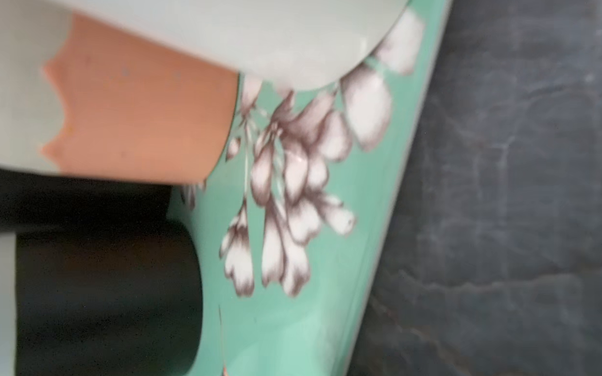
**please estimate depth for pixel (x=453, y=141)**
0.077 m

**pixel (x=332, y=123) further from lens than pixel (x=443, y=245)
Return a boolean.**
true

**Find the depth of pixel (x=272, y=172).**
0.128 m

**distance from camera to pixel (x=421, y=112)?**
0.084 m

